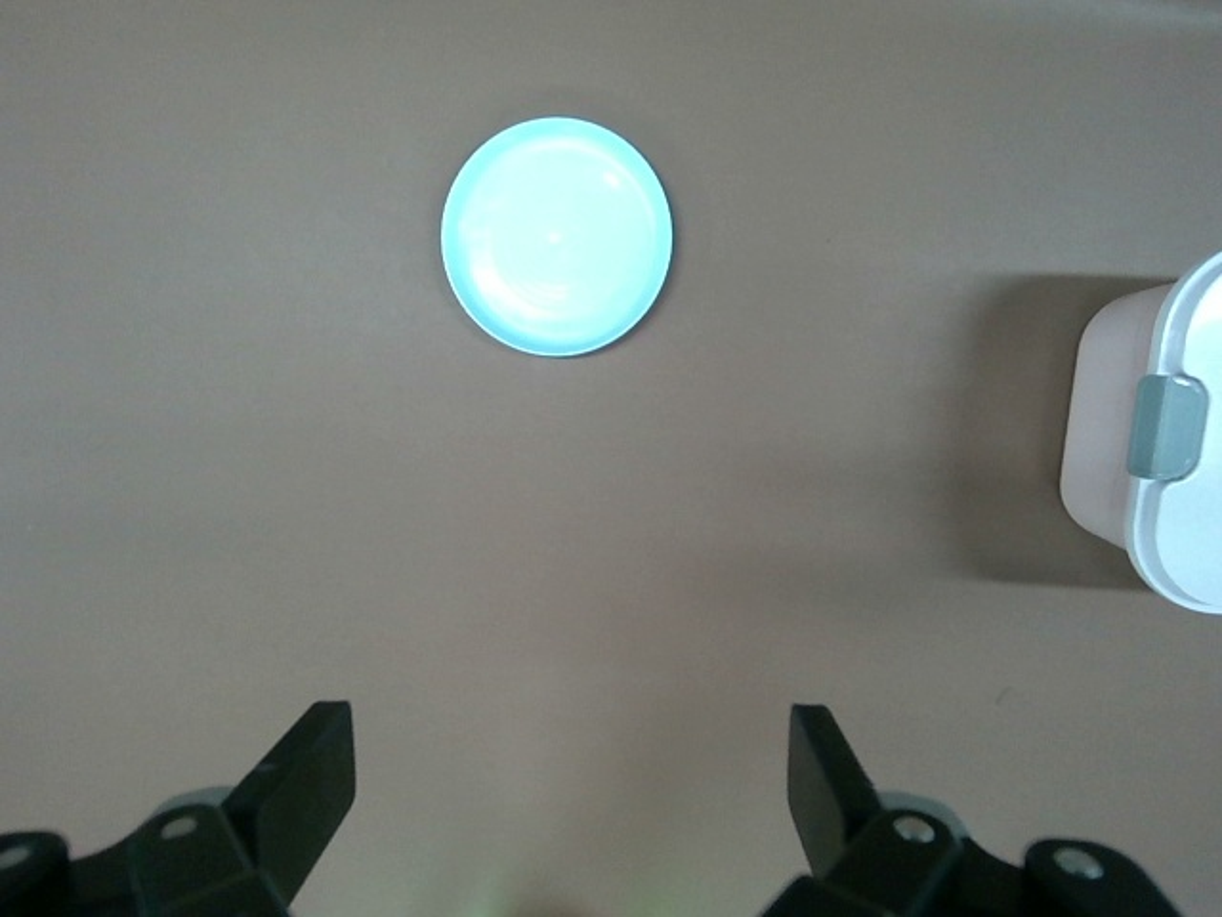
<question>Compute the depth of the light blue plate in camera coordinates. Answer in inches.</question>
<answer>~23.5 inches</answer>
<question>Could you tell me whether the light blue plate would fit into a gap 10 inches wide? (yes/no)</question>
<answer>yes</answer>
